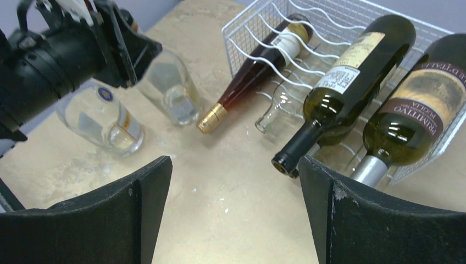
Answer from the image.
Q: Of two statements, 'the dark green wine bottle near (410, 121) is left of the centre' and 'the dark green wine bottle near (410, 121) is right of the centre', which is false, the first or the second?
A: the first
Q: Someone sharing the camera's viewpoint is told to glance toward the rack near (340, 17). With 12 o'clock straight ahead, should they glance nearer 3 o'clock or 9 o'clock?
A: 3 o'clock
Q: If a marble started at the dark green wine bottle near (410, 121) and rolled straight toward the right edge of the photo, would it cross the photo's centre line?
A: no
